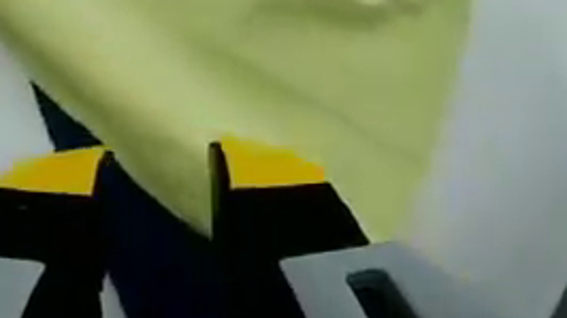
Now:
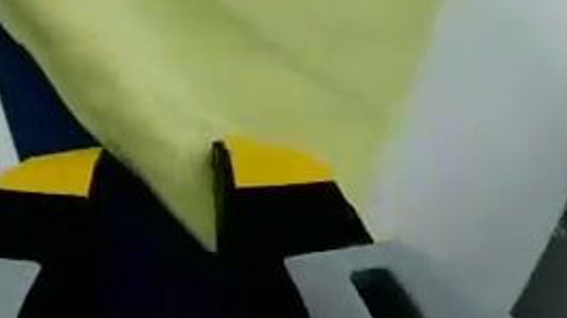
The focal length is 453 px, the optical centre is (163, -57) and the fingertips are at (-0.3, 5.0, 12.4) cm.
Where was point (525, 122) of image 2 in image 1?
[549, 141]
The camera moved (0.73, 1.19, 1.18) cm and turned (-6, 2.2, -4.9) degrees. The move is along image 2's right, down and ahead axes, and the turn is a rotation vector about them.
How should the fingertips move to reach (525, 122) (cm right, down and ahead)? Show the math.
Same point in image 1: (549, 141)
Lens distortion: too large to triangulate
Estimated depth ≈ 13.9 cm
Right of the camera ≈ 15.9 cm
Down from the camera ≈ 7.9 cm
From the fingertips = (right, down, depth) − fingertips = (15.9, 7.9, 13.9) − (-0.3, 5.0, 12.4) = (16.2, 2.9, 1.5) cm
Between the fingers? no
